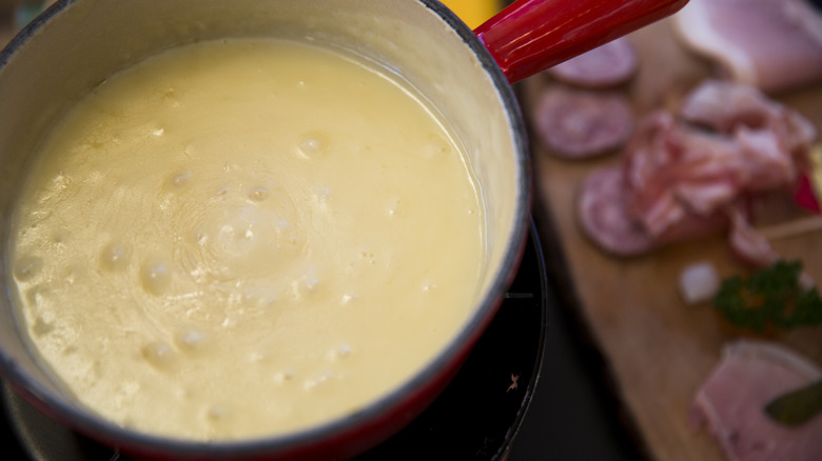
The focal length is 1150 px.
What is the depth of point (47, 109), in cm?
39.8
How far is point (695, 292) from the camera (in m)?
0.571
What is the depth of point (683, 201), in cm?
58.4
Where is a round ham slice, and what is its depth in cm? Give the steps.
Position in the image: (583, 122)
Endpoints: (533, 119), (633, 123)
Apparent span = √((633 − 533)² + (123 − 119)²) = 100 px
True span ≈ 5.3 cm
Distance from the camera = focal length × true span / apparent span = 1150 × 5.3 / 100 = 61.0 cm
